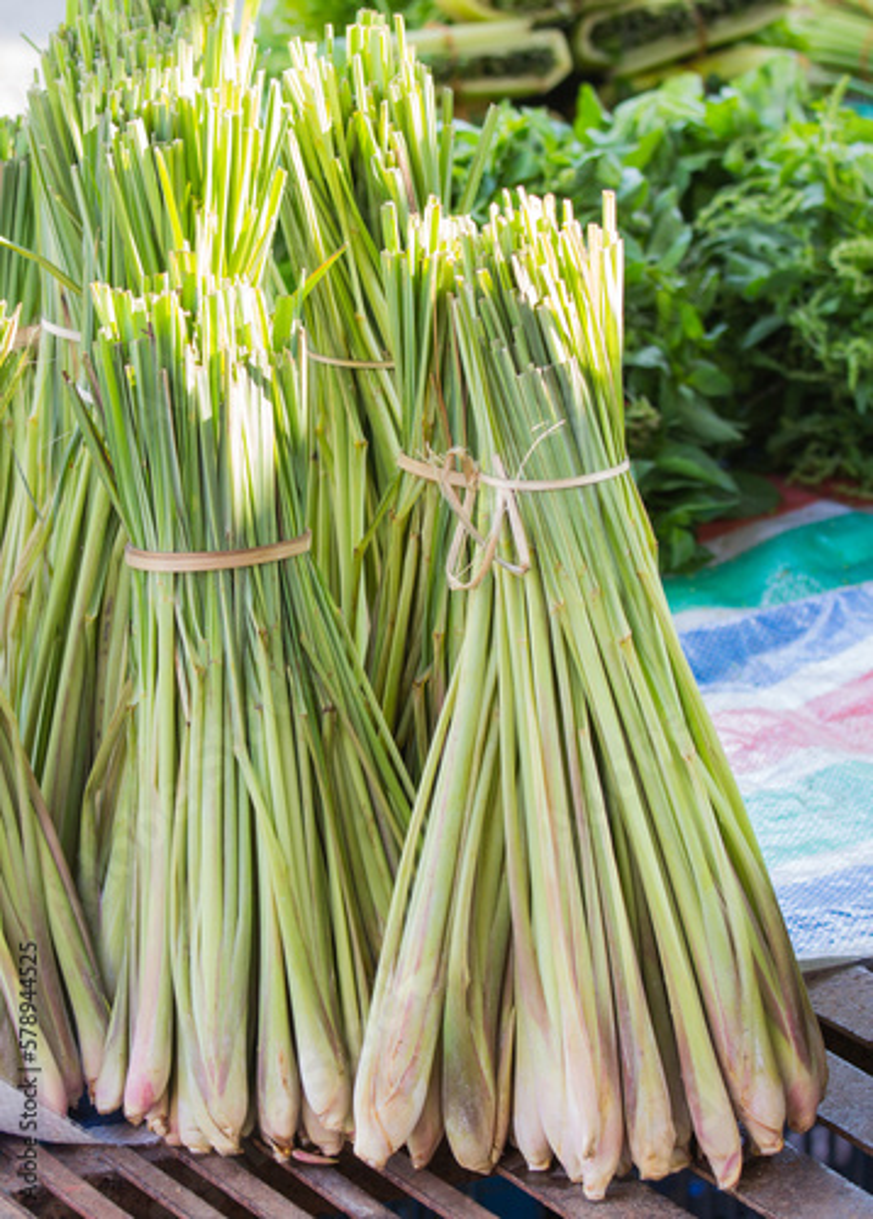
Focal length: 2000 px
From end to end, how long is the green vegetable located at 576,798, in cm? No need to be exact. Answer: 38 cm
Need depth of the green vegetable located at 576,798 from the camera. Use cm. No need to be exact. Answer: 77 cm
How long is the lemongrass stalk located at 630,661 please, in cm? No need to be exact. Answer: 37 cm
